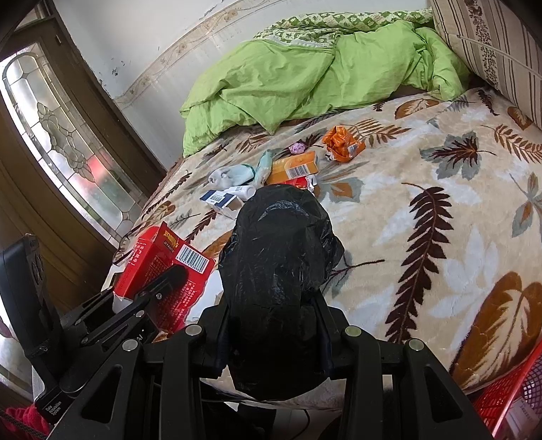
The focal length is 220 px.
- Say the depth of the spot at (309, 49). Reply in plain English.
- The camera is 514 mm from the spot at (309, 49).
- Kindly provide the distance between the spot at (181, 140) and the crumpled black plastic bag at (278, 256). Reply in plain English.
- It's about 1295 mm.
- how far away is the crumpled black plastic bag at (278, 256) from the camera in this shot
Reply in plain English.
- Looks like 93 mm.
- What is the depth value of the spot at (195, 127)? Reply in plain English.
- About 779 mm from the camera.
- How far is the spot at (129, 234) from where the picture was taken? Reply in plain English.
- Close to 602 mm.
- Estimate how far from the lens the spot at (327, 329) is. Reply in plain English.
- 78 mm, roughly.
